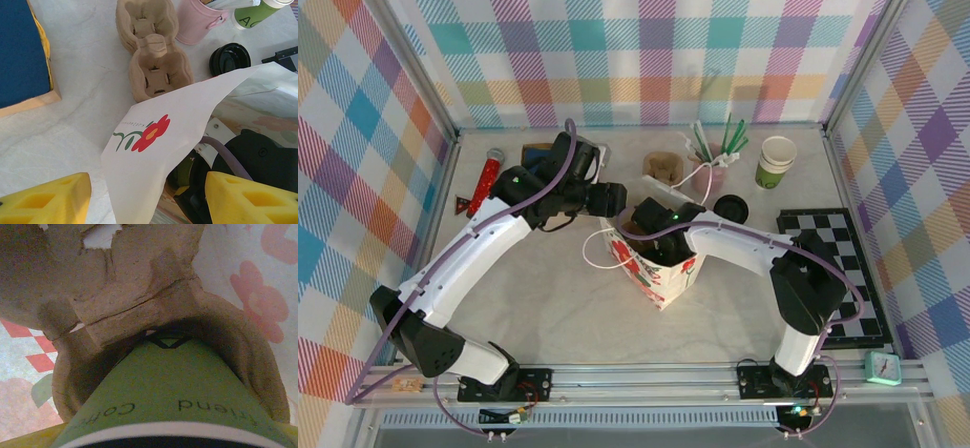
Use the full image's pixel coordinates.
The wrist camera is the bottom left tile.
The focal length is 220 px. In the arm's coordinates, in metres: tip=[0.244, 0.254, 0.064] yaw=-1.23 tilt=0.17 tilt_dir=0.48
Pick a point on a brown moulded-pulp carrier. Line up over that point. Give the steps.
Brown moulded-pulp carrier: at (132, 290)
Where the gripper would land: (172, 380)
Error right in the picture ≈ -0.014 m
Error up in the picture ≈ 0.059 m
Picture right, in the arm's axes = (cos(yaw), sin(yaw)) = (cos(-1.23), sin(-1.23)) = (0.334, -0.942)
Picture up, in the arm's axes = (-sin(yaw), cos(yaw)) = (0.942, 0.334)
Move = error right × picture right + error up × picture up = -0.014 × (0.334, -0.942) + 0.059 × (0.942, 0.334) = (0.051, 0.033) m
Goal = tip + move = (0.244, 0.254) + (0.051, 0.033) = (0.295, 0.287) m
Length of the move = √(0.051² + 0.033²) = 0.061 m
Already lined up (within 0.02 m)? 0.061 ≥ 0.02, so no
